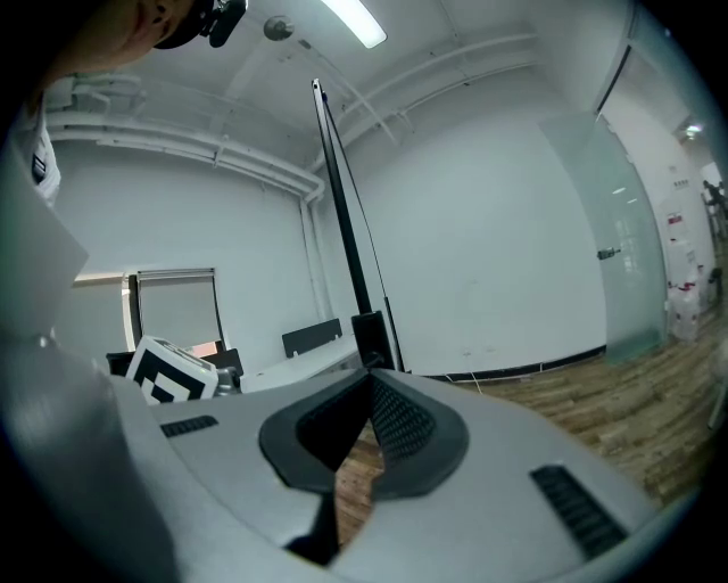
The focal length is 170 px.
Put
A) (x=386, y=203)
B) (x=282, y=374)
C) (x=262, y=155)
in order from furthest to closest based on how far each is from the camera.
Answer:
(x=386, y=203), (x=262, y=155), (x=282, y=374)

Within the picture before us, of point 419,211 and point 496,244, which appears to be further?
point 419,211

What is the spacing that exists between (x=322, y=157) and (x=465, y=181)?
174.6 cm

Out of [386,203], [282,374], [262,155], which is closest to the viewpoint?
[282,374]

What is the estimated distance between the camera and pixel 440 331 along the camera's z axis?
1.777m

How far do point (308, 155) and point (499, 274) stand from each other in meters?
3.099

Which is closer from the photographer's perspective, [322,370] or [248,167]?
[322,370]

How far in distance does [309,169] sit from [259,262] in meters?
1.427

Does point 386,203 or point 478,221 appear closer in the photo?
point 478,221

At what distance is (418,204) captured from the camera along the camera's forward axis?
178.8cm

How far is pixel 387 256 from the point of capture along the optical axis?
2.054 metres

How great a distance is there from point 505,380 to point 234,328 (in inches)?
109.85

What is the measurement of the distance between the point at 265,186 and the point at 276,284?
4.293 feet

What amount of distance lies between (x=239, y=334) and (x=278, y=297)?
57.7cm

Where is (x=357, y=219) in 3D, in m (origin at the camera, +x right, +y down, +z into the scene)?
(-0.129, -0.935, 2.239)

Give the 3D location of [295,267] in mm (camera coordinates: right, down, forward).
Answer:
(-913, -267, 2077)

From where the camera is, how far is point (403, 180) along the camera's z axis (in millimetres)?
1850

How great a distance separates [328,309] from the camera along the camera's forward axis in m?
2.295

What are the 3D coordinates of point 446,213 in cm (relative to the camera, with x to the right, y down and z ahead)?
(83.4, -78.5, 163.7)

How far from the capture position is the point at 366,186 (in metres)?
2.118

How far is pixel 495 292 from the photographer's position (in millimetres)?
1453

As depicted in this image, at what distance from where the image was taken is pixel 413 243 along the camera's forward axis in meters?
1.864

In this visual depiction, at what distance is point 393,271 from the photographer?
6.660 feet
